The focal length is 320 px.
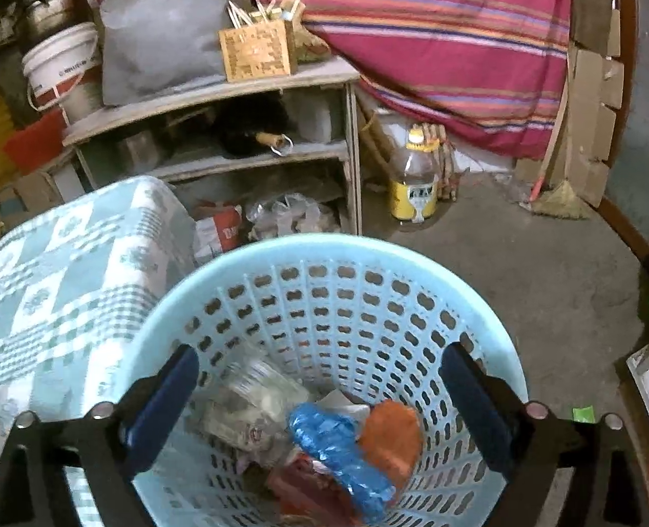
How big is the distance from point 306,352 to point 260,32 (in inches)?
24.13

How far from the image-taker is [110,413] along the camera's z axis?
6.2 cm

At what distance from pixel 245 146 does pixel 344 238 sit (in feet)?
1.87

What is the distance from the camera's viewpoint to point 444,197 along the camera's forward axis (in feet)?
3.79

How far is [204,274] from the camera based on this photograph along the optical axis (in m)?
0.22

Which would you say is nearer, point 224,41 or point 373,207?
point 224,41

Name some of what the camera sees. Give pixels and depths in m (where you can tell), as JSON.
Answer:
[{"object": "trash", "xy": [343, 451]}, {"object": "blue basket", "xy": [333, 252], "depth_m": 0.248}]

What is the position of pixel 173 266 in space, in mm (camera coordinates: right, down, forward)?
(-178, 4, 343)

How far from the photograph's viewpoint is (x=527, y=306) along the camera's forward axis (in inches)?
30.26

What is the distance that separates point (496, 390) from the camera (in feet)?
0.26

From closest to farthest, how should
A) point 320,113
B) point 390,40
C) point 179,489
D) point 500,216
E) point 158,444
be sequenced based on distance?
point 158,444, point 179,489, point 320,113, point 390,40, point 500,216

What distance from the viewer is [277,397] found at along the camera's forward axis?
0.27m

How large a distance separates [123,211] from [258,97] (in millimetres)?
629

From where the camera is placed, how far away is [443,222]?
41.53 inches

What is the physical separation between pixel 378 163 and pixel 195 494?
1.00 meters

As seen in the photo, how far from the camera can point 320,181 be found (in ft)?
3.27

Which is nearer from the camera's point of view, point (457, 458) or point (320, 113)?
point (457, 458)

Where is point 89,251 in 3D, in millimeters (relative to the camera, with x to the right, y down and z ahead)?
(-278, -13, 298)
